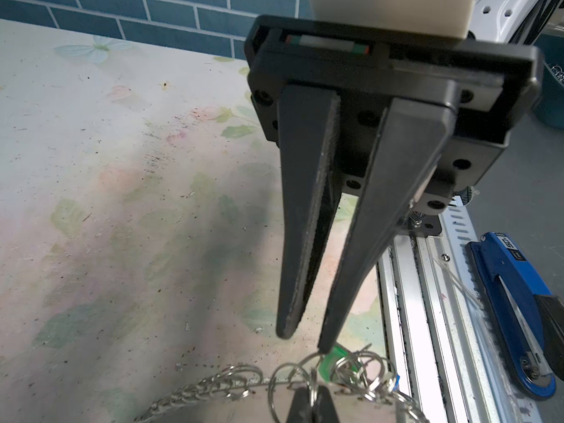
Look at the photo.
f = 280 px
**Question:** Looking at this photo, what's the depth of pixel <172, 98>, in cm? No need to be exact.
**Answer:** Somewhere near 46 centimetres.

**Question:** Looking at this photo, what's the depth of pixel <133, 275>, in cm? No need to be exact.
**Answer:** Somewhere near 28 centimetres.

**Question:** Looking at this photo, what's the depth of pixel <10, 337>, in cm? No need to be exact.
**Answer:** Somewhere near 24 centimetres.

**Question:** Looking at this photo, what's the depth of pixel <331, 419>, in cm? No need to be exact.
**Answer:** Somewhere near 7 centimetres.

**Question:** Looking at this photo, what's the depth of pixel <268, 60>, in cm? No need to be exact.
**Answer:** Somewhere near 10 centimetres.

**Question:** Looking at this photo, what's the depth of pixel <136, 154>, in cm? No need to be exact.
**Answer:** Somewhere near 38 centimetres.

